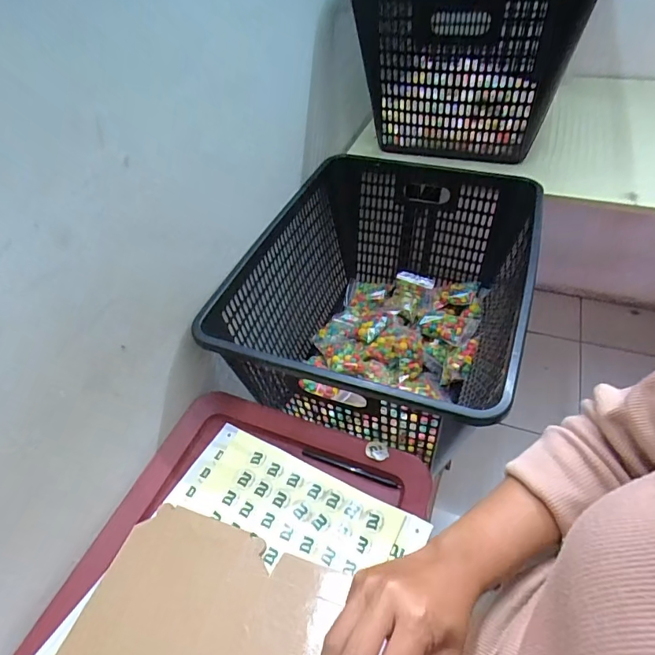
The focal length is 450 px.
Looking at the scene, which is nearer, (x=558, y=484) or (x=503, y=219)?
(x=558, y=484)

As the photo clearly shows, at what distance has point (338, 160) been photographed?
0.908 meters

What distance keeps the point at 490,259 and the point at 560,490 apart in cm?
73.0

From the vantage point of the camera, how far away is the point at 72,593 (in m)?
0.529

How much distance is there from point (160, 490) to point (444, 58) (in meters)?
0.863

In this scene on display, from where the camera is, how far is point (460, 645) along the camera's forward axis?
268 millimetres

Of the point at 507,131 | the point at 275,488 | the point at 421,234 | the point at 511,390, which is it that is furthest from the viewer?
the point at 421,234

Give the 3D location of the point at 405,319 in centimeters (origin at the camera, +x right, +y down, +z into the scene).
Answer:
(16.9, -1.8, 97.7)

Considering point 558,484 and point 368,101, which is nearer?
point 558,484

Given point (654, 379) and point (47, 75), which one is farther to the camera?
point (47, 75)

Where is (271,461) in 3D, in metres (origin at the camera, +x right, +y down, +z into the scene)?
(-0.077, 0.186, 0.622)

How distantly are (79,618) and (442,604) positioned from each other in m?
0.463

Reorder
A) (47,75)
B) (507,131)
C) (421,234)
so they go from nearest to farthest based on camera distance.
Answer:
(47,75), (507,131), (421,234)

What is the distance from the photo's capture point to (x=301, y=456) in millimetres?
625

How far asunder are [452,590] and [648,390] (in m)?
0.190

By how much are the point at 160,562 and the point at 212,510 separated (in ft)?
0.268

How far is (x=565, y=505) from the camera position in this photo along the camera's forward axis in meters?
0.318

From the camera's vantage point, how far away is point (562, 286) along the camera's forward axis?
1.794 m

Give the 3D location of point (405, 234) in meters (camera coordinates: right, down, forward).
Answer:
(0.173, -0.207, 1.003)

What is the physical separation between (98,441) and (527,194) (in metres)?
0.850

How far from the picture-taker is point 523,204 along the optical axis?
0.893 meters

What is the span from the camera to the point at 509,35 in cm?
75.7

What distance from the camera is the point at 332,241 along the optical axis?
100.8 cm
